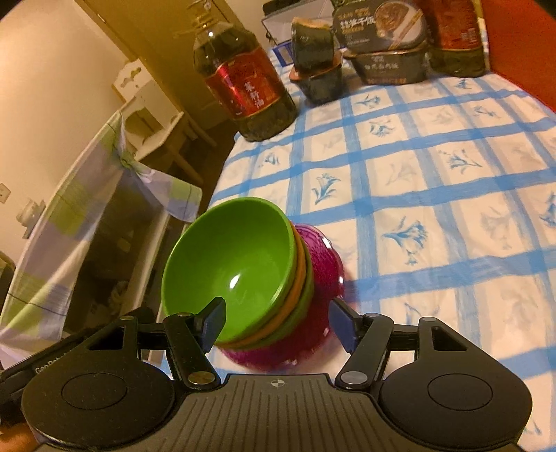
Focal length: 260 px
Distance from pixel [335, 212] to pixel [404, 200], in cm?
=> 10.2 cm
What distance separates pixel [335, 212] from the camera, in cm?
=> 37.0 cm
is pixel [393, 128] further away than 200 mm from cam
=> Yep
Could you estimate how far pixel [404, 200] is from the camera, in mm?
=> 322 mm
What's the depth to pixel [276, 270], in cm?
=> 26.3 cm
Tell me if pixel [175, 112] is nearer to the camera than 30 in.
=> Nope
